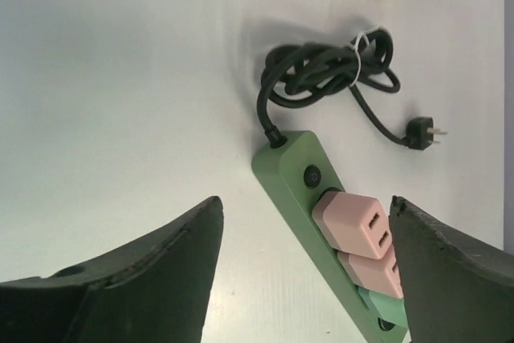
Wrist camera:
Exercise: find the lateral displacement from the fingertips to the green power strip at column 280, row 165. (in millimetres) About 18mm left, I think.
